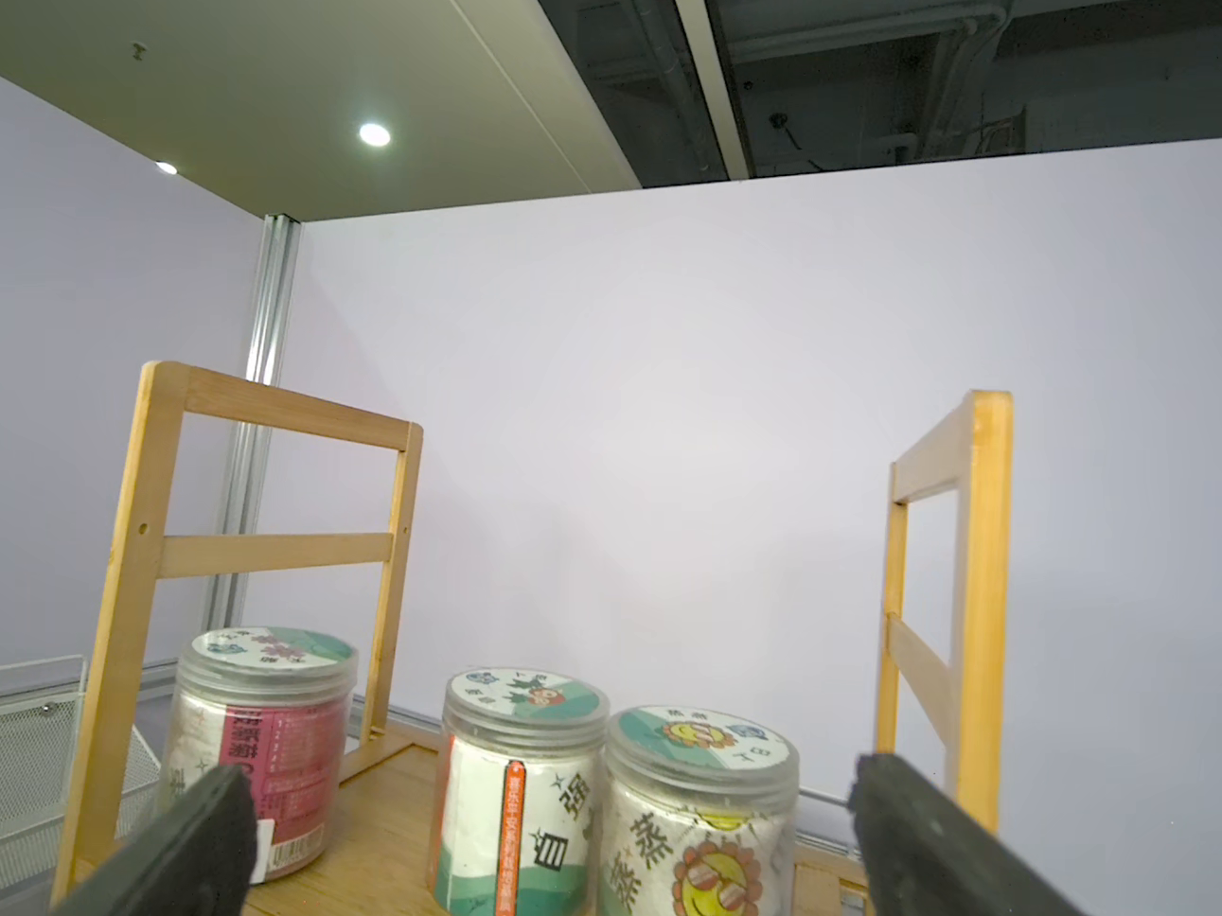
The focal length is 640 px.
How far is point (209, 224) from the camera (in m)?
0.763
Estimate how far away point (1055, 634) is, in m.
0.484
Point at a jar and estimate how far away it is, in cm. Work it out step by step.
Pixel: (702, 776)
Edges: (599, 853), (793, 863)
Apparent span = sqrt((793 - 599)^2 + (863 - 853)^2) = 194 px
Physical span ≈ 7.9 cm
Distance = focal length * physical span / apparent span = 640 * 7.9 / 194 = 26.1 cm
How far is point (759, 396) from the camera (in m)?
0.588
